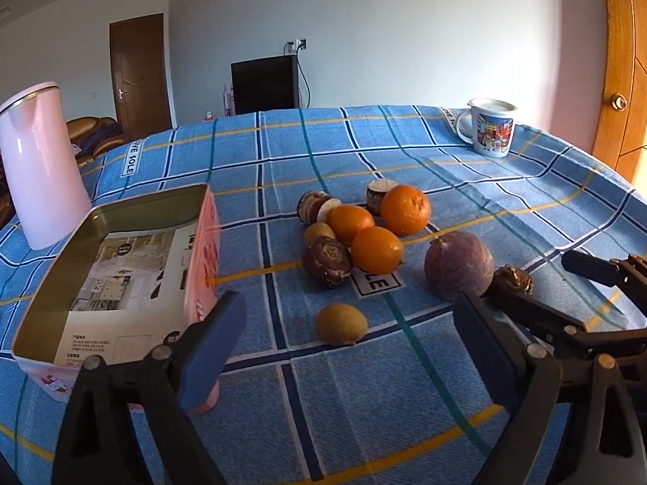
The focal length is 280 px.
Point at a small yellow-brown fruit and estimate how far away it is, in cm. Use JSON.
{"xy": [342, 324], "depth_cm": 15.0}
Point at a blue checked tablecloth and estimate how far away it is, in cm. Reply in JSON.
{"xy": [357, 407], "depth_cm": 11.9}
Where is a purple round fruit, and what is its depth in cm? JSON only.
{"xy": [457, 263], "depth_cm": 16.3}
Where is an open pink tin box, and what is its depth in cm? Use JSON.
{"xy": [128, 270], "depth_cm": 19.5}
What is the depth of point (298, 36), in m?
1.545
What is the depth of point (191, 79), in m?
2.756
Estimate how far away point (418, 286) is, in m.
0.199
